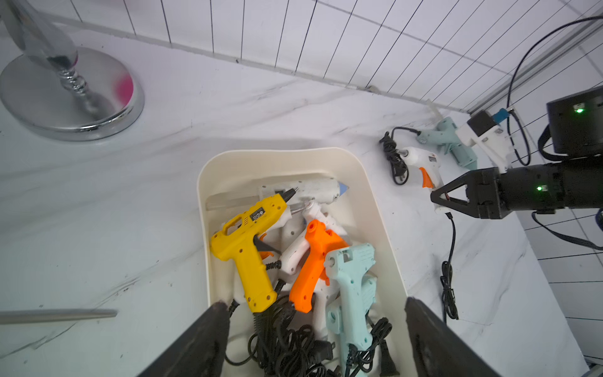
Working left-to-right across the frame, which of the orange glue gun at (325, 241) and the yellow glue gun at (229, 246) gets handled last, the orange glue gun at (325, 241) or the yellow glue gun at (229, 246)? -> the orange glue gun
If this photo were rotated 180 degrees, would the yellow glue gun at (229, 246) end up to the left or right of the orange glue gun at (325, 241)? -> right
